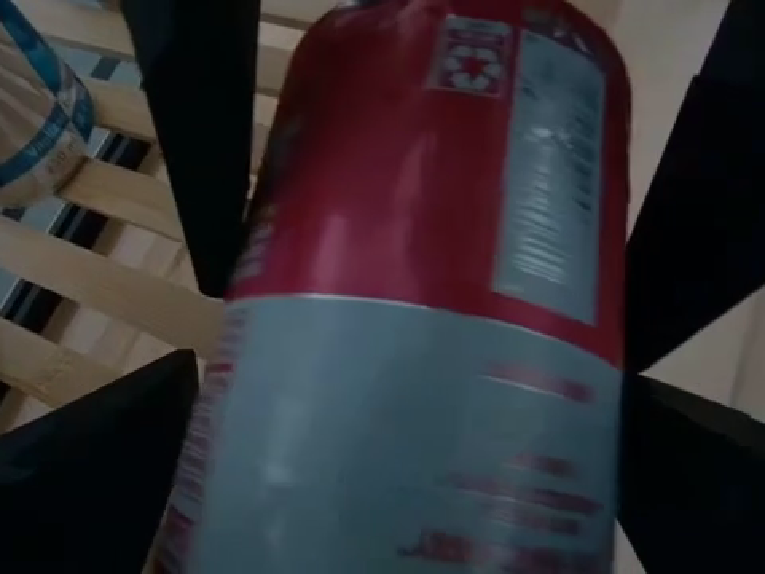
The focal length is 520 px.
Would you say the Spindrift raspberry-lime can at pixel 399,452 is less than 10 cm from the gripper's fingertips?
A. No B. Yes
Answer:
B
